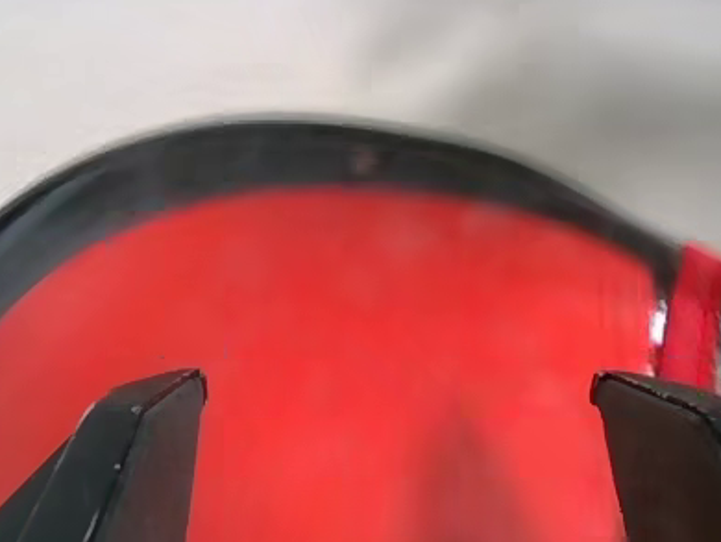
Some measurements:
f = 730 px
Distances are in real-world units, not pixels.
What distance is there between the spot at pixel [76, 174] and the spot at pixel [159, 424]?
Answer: approximately 0.135 m
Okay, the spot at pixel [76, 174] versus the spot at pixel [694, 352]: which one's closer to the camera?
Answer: the spot at pixel [694, 352]
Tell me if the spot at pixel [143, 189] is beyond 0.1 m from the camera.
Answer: yes
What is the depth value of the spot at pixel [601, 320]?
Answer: approximately 0.174 m
